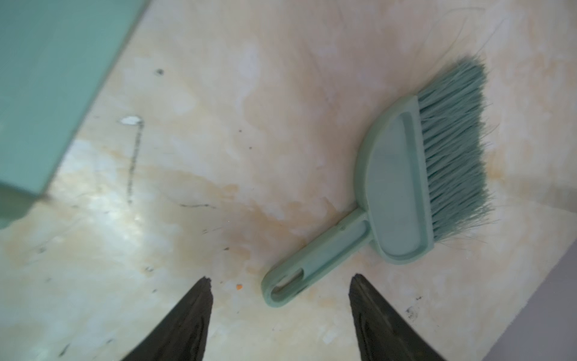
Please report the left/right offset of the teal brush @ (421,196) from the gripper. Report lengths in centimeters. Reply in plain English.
The left-right offset of the teal brush @ (421,196) with respect to the end effector is 10.9 centimeters to the right.

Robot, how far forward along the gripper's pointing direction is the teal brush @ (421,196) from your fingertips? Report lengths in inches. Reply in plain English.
Ignoring sideways offset, the teal brush @ (421,196) is ahead of the fingertips along the tool axis by 2.6 inches.

